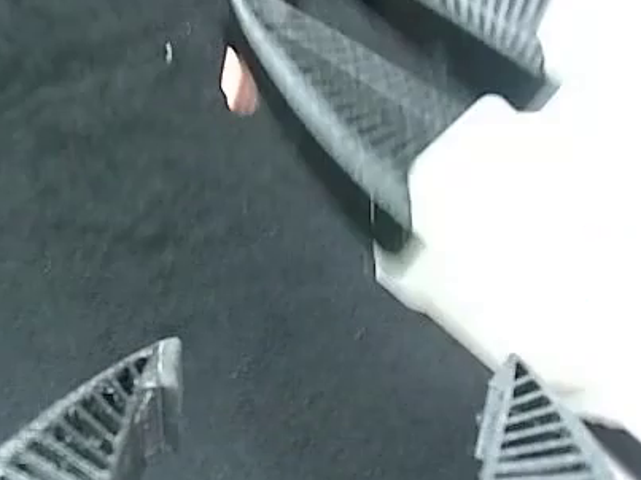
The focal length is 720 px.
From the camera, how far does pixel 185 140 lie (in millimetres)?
287

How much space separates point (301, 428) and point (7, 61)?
18.8 cm

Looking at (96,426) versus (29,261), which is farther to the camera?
(29,261)

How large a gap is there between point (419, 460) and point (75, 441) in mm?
184

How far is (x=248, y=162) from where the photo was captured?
288 mm

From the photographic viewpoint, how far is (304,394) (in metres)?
0.260

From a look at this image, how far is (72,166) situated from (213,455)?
0.409 feet

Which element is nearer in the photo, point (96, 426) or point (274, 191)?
point (96, 426)

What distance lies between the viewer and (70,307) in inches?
10.17

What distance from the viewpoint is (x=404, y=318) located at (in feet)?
0.906

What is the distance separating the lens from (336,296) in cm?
27.5

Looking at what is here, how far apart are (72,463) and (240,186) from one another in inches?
7.83

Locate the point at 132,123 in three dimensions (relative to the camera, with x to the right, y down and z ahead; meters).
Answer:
(-0.076, -0.047, 0.286)

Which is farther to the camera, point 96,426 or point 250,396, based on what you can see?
point 250,396

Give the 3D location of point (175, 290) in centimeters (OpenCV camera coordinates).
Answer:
(-5.4, 1.9, 26.6)

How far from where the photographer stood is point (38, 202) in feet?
0.886

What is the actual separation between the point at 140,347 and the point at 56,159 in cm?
8.3

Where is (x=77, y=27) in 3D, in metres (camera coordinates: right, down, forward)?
(-0.101, -0.088, 0.297)

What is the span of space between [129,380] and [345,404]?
0.520ft

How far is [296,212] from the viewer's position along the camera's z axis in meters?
0.283

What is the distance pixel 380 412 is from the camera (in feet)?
0.862
